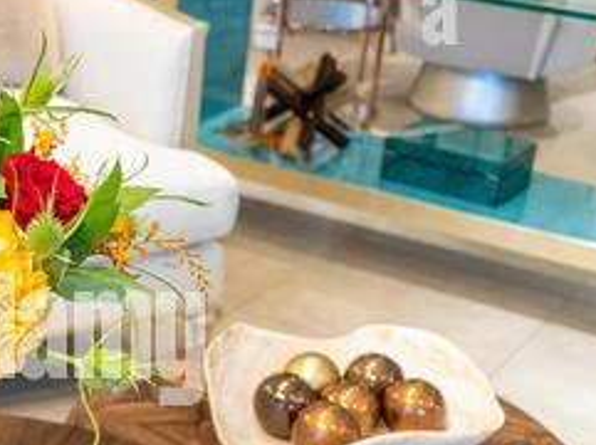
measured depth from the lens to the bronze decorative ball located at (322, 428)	2.29 m
